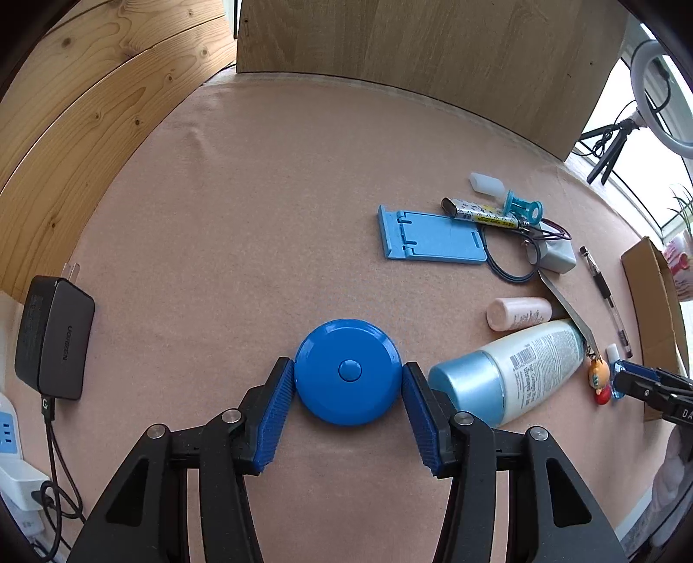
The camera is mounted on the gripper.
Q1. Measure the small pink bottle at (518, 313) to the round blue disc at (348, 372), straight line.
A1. 10.8 centimeters

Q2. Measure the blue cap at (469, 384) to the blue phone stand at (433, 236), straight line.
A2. 9.8 centimeters

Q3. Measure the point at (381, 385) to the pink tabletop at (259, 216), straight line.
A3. 12.1 centimeters

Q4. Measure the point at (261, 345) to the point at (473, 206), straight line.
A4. 16.9 centimeters

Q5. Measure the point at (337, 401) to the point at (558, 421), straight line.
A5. 16.6 centimeters

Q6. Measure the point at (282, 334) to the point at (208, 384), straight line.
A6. 4.7 centimeters

